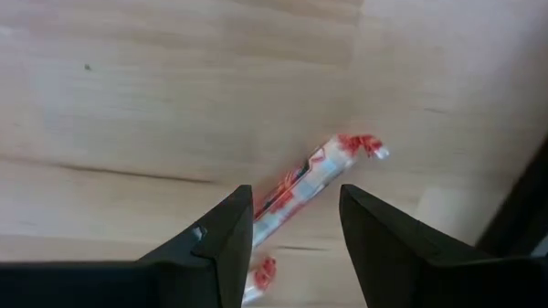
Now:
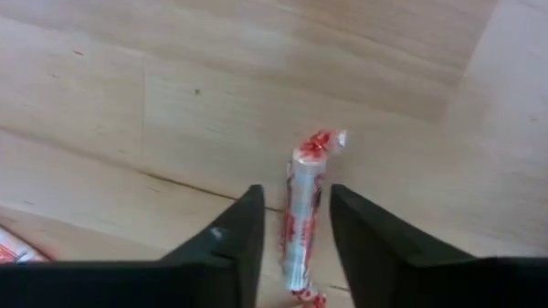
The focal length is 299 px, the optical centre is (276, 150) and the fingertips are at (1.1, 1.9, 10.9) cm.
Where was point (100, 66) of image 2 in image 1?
out of view
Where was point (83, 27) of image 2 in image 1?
out of view
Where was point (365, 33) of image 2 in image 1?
out of view
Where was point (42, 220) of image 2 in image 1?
out of view
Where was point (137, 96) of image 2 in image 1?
[20, 81]
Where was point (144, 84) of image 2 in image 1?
[24, 66]
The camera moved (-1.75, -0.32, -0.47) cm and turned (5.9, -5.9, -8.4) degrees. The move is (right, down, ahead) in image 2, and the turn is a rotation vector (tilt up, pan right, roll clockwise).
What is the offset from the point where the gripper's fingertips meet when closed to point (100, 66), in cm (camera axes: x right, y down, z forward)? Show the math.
Same point in image 1: out of view, so can't triangulate
Depth ≈ 10.7 cm
Right of the camera = (x - centre x) * depth / focal length = (100 - 276) * 10.7 / 299 = -6.3 cm
Down from the camera = (y - centre y) * depth / focal length = (66 - 150) * 10.7 / 299 = -3.0 cm
From the fingertips = (right, down, depth) - fingertips = (-6.3, -3.0, 10.7) - (1.1, 1.9, 10.9) = (-7.4, -4.9, -0.2) cm
Between the fingers? no
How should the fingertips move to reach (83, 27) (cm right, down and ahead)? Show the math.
Same point in image 1: out of view, so can't triangulate
Depth ≈ 10.1 cm
Right of the camera = (x - centre x) * depth / focal length = (83 - 276) * 10.1 / 299 = -6.5 cm
Down from the camera = (y - centre y) * depth / focal length = (27 - 150) * 10.1 / 299 = -4.2 cm
From the fingertips = (right, down, depth) - fingertips = (-6.5, -4.2, 10.1) - (1.1, 1.9, 10.9) = (-7.6, -6.1, -0.8) cm
Between the fingers? no
